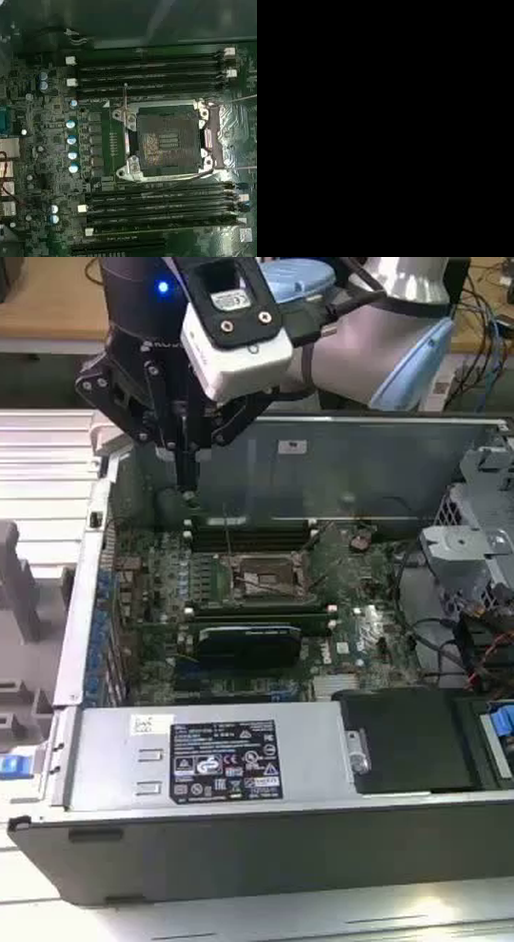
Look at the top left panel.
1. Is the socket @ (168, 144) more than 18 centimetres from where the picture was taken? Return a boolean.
true
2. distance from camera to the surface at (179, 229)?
35.8 centimetres
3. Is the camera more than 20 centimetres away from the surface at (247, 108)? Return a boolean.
true
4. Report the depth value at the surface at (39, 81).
35.5 centimetres
